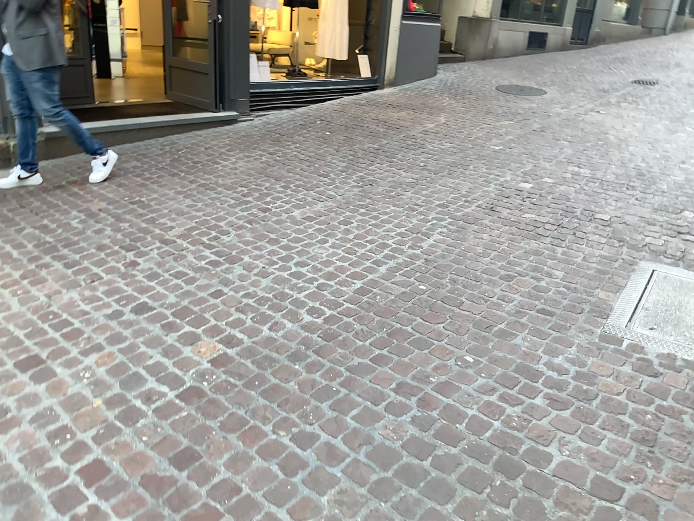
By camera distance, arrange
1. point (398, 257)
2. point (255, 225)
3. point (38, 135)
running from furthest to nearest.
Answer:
point (38, 135)
point (255, 225)
point (398, 257)

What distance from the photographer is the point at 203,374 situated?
2.29 metres

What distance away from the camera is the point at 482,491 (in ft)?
5.83

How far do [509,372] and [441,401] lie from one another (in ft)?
1.16

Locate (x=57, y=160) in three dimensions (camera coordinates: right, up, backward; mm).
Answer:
(-2353, 833, -4762)

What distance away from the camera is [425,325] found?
2.65 m

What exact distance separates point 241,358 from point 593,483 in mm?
1376

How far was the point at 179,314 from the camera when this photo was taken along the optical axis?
8.86 ft

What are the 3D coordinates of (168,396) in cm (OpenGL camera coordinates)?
(-65, -51, -216)

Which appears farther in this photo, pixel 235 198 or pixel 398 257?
pixel 235 198

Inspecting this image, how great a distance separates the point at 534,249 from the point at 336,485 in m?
2.16

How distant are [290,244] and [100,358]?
137cm

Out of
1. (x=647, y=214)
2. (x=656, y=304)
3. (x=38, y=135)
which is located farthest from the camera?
(x=38, y=135)

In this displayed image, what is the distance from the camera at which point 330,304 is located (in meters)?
2.82

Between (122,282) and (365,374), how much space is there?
4.77 feet

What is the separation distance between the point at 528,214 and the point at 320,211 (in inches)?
56.6

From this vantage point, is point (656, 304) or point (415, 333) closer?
point (415, 333)

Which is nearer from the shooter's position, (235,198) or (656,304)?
(656,304)

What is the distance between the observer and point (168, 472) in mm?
1826

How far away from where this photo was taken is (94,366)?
2336 millimetres

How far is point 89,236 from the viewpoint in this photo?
3.51 meters

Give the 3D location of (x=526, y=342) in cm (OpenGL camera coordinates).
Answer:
(81, -36, -252)

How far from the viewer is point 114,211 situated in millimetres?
3863
